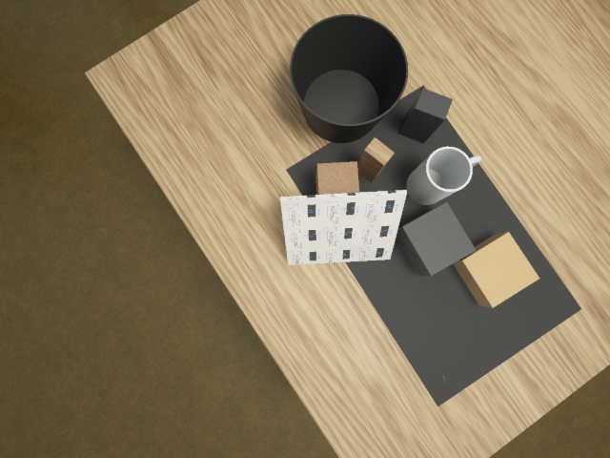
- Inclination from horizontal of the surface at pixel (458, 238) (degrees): 0
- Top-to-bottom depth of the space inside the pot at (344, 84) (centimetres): 11
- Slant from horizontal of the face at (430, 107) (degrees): 1
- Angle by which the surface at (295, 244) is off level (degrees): 57
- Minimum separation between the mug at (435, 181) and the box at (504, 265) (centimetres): 10
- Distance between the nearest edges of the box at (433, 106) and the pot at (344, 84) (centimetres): 3
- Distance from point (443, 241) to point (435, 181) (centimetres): 12
